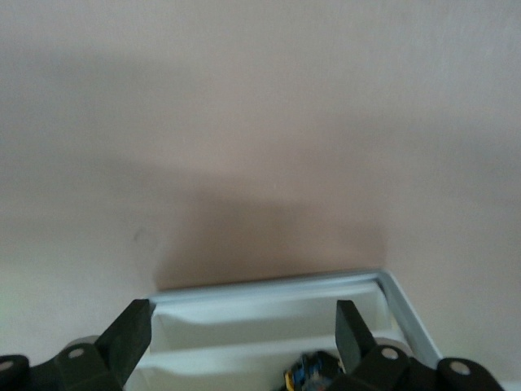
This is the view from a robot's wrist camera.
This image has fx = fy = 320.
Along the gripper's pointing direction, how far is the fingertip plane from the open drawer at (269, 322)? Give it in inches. 7.3
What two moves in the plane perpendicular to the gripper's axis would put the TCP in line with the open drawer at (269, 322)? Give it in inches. right: 0.7, down: 3.7
